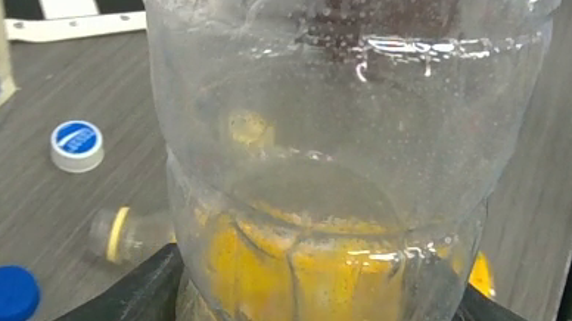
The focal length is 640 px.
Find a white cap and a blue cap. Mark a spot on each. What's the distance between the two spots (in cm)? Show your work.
White cap: at (77, 143), depth ≈ 38.5 cm
Blue cap: at (8, 290), depth ≈ 32.7 cm
Offset in the image plane ≈ 8.1 cm
Depth offset = 38.5 - 32.7 = 5.8 cm
Total distance = sqrt(offset in the image plane^2 + depth offset^2) = sqrt(8.1^2 + 5.8^2) = 10.0 cm
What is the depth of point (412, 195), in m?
0.082
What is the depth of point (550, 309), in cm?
42.0
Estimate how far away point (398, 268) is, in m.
0.087
